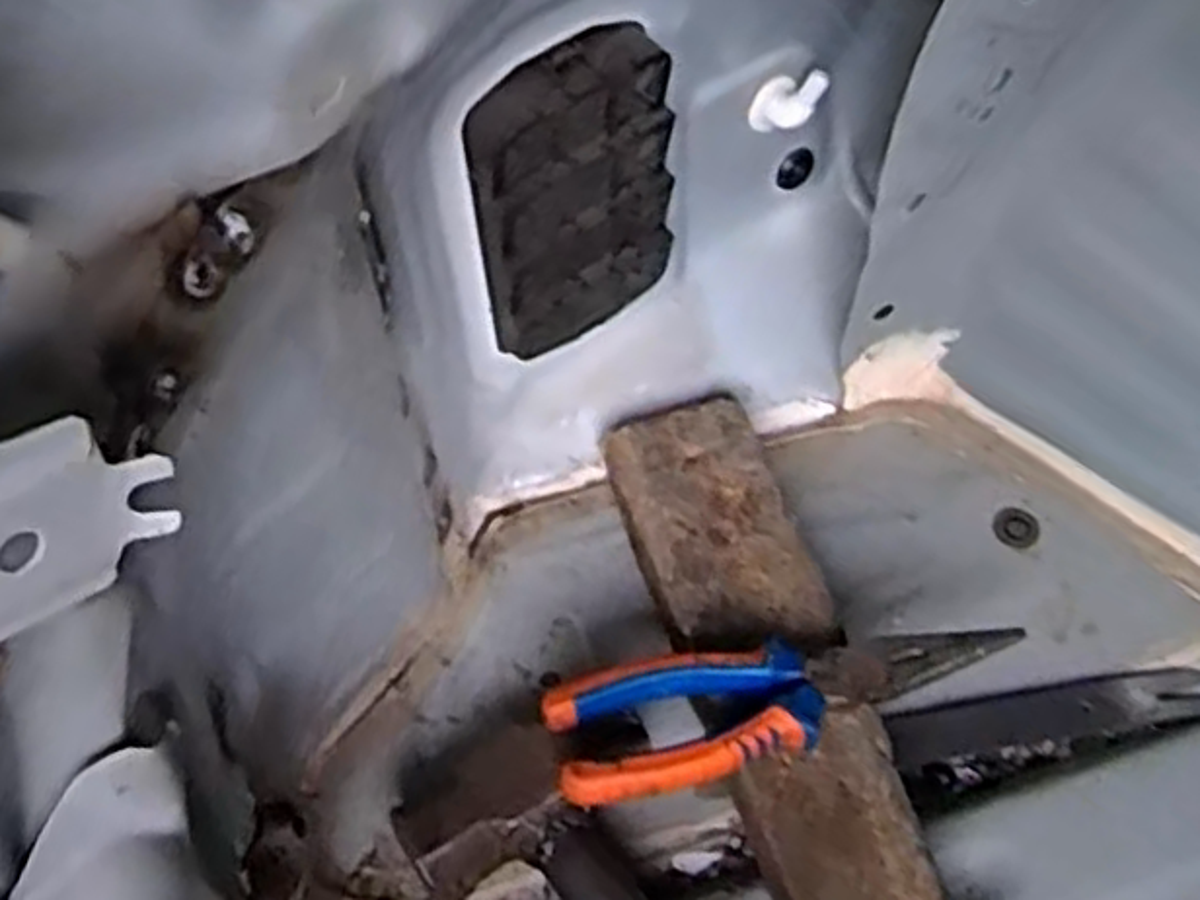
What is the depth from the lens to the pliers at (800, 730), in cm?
49.7
